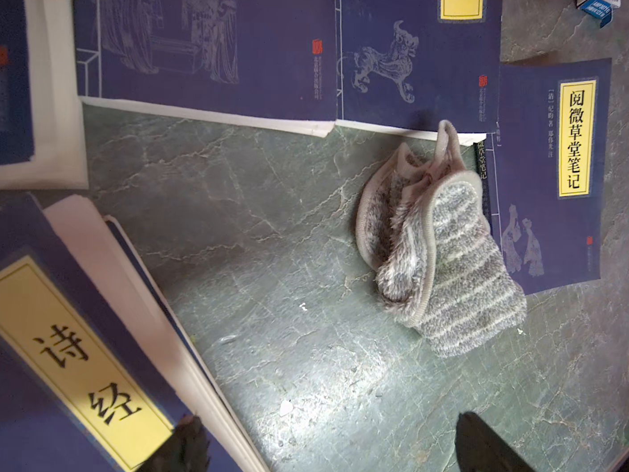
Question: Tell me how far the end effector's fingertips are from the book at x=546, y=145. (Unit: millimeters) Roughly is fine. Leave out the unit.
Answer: 296

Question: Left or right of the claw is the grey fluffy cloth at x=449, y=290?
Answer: right

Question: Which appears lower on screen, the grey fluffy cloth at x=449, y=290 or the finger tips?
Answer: the finger tips

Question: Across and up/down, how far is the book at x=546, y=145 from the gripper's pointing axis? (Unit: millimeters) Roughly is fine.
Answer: right by 192, up by 52

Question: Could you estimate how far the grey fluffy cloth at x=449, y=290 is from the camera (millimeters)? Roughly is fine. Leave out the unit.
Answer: 186

